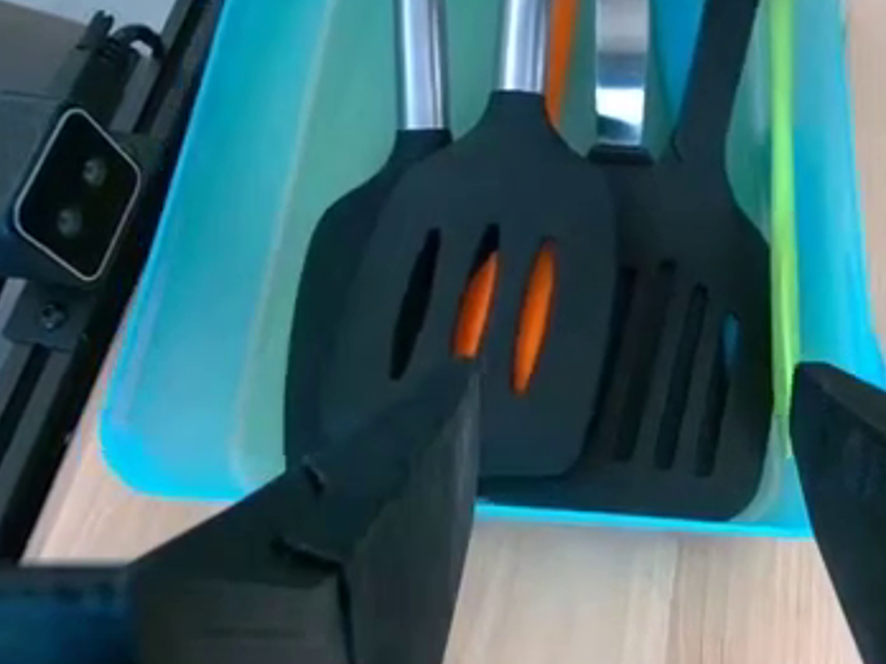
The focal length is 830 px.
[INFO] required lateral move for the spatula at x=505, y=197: Left.
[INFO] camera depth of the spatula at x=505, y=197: 10.4 in.
